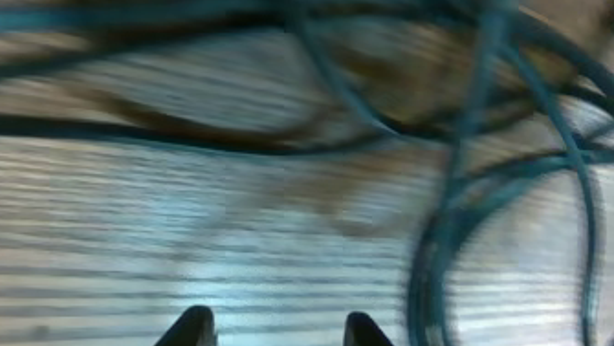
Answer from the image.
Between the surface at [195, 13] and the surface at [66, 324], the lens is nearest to the surface at [195, 13].
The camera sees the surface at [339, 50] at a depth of 12.1 cm.
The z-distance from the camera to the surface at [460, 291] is 20.5 cm.
